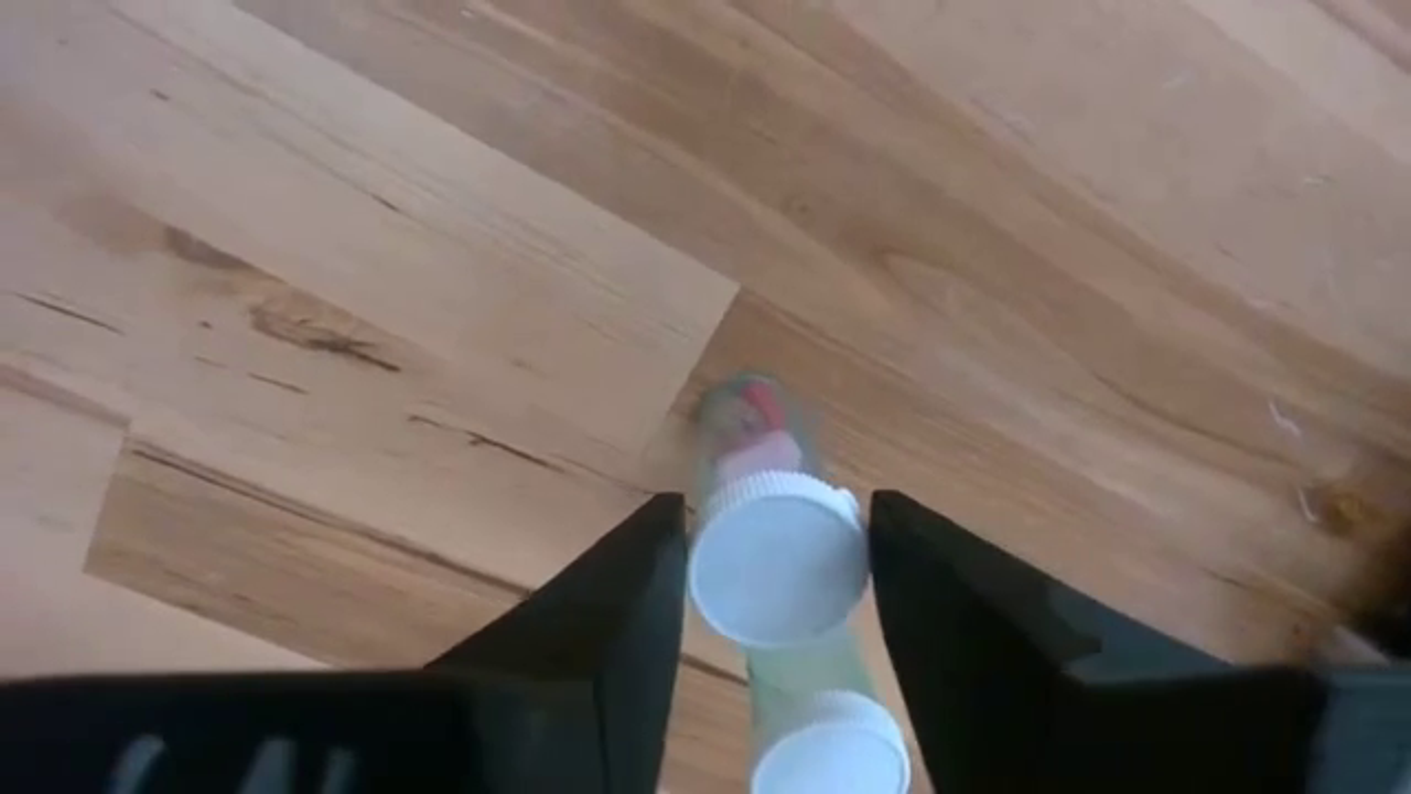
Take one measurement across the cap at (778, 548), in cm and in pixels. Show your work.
Real size ≈ 2.6 cm
Edges: (778, 473), (778, 647)
Size in pixels = 647 − 473 = 174 px
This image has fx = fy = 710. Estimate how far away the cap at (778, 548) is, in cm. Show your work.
Distance from the camera = focal length × real size ÷ size in pixels = 710 × 2.6 ÷ 174 = 10.6 cm
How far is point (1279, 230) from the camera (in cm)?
14.9
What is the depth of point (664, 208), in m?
0.146
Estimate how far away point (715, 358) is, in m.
0.157
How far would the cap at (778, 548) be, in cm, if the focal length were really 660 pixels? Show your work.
Distance from the camera = focal length × real size ÷ size in pixels = 660 × 2.6 ÷ 174 = 9.9 cm
